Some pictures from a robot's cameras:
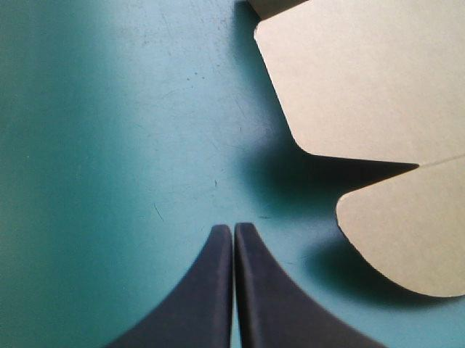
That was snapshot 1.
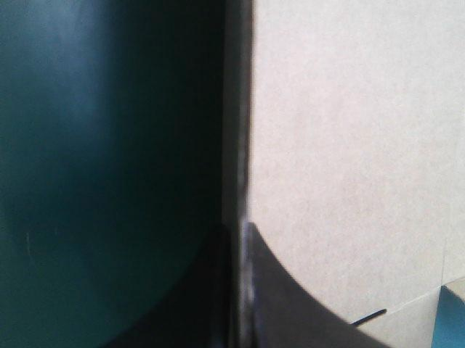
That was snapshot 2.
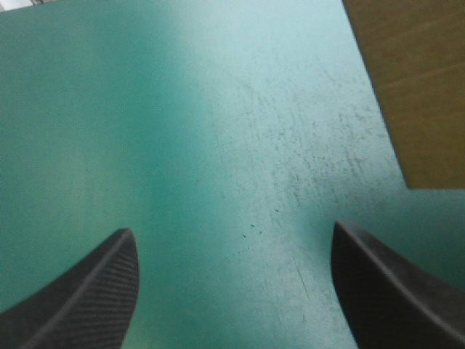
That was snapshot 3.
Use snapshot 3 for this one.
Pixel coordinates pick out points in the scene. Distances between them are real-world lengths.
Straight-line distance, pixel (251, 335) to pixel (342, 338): 7.6 cm.
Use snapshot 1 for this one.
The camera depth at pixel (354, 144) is 26.7 cm.
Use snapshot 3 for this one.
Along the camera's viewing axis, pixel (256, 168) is 39.5 cm out.
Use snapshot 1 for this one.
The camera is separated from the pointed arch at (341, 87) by 28.0 cm.
